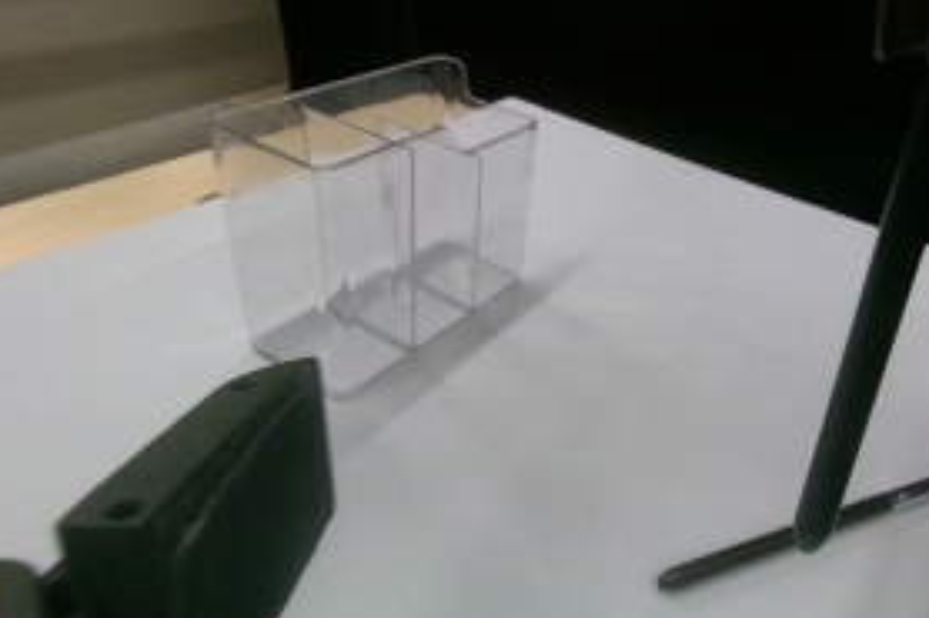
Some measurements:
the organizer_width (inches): 4.9
